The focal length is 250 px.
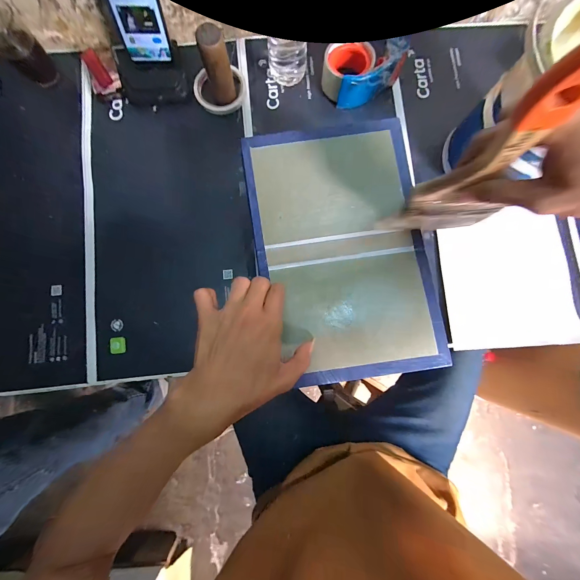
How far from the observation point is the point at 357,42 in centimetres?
44.1

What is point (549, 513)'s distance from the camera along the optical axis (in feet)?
4.145

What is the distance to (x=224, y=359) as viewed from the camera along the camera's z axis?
21.6cm

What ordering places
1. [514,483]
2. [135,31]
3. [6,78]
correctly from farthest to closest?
[514,483] > [6,78] > [135,31]

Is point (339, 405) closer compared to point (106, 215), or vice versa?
point (106, 215)

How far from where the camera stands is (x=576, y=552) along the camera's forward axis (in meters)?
1.252

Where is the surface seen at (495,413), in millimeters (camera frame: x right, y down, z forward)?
(1013, 609, 1244)

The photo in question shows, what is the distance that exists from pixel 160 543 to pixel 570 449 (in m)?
1.929

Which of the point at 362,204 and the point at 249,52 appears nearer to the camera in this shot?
the point at 362,204

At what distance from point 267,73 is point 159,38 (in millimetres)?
196

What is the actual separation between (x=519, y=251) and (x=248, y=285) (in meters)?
0.548

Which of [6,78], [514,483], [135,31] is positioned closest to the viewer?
[135,31]

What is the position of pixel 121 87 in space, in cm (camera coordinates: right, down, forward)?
(-31.6, -38.1, 47.4)

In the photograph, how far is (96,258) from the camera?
0.442 meters

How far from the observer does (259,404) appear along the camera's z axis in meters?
0.222

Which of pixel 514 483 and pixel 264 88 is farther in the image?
pixel 514 483

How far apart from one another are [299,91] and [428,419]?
680mm

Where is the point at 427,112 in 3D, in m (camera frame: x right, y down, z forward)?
(0.265, -0.340, 0.485)

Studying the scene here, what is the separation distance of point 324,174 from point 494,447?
64.76 inches

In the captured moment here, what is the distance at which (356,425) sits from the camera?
52.5 centimetres

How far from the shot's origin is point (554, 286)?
44.9cm

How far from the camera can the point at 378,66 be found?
1.417 ft

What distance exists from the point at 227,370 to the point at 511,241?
1.947 ft
